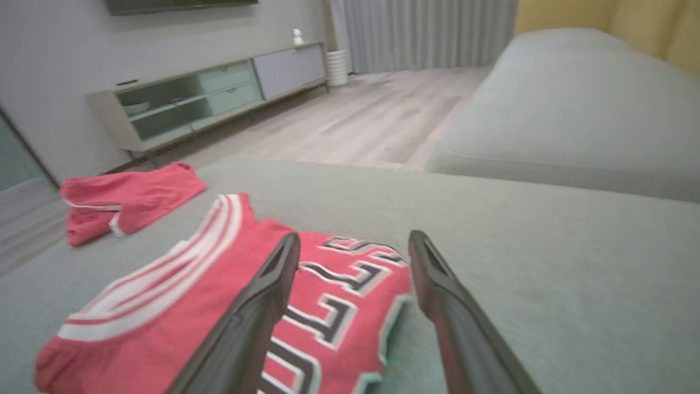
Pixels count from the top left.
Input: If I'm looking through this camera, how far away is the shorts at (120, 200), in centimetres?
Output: 34.8 cm
